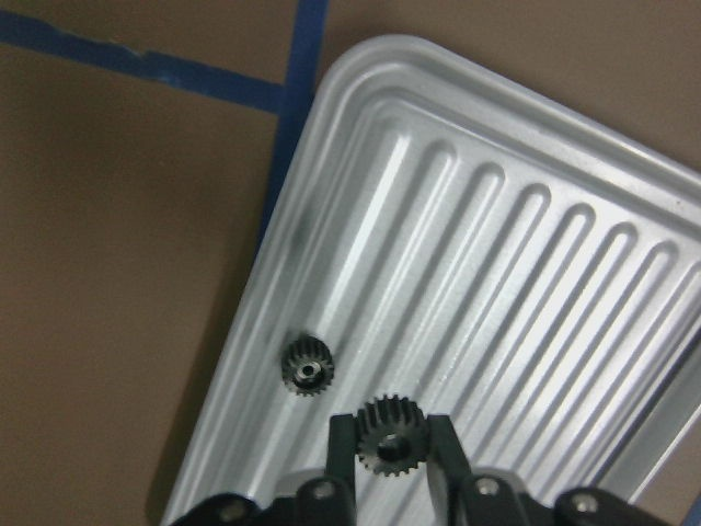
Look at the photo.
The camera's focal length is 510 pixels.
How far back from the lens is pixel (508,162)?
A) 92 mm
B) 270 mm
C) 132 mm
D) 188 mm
D
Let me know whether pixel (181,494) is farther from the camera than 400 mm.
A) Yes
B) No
B
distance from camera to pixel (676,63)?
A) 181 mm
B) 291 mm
A
